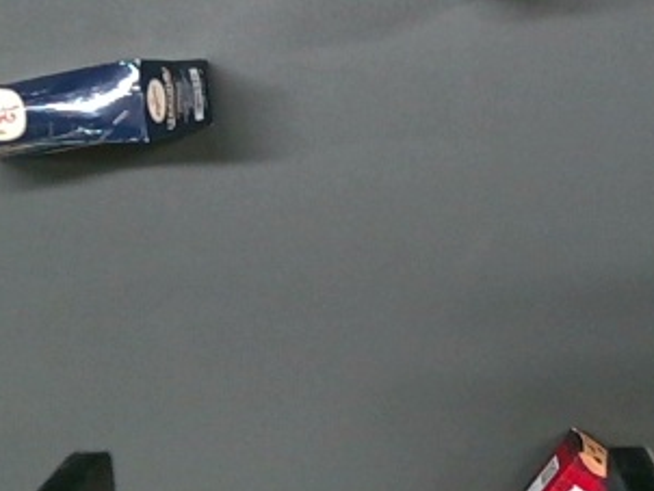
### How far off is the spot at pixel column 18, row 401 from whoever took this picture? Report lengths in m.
0.604

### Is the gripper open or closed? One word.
Open

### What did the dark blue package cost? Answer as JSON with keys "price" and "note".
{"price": null, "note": "can't tell from the photo"}

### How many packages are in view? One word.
Two

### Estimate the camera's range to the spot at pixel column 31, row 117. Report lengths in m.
0.439

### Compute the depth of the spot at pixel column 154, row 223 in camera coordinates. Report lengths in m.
0.571

